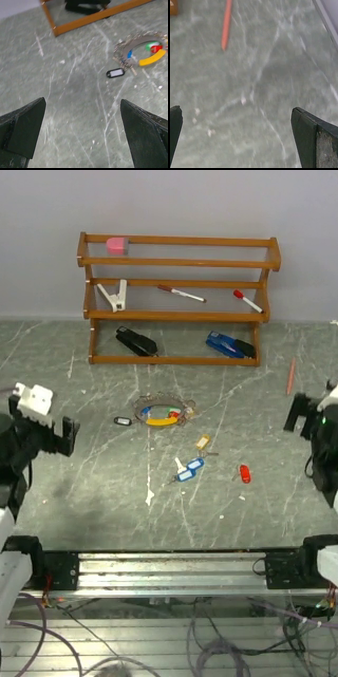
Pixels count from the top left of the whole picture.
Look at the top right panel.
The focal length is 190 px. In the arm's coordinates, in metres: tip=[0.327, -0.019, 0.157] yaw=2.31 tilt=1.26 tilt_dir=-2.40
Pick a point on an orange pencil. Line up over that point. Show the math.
Orange pencil: at (226, 21)
Where the gripper would land: (242, 134)
Gap right in the image ≈ -0.032 m
Gap up in the image ≈ 0.217 m
Image right, in the arm's axes = (cos(yaw), sin(yaw)) = (cos(2.31), sin(2.31)) = (-0.674, 0.739)
Image up, in the arm's axes = (-sin(yaw), cos(yaw)) = (-0.739, -0.674)
Move = gap right · image right + gap up · image up = -0.032 · (-0.674, 0.739) + 0.217 · (-0.739, -0.674) = (-0.139, -0.170) m
Goal = tip + move = (0.327, -0.019) + (-0.139, -0.170) = (0.188, -0.189) m
Length of the move = √((-0.139)² + (-0.170)²) = 0.220 m
Already lined up (within 0.02 m)? 0.220 ≥ 0.02, so no
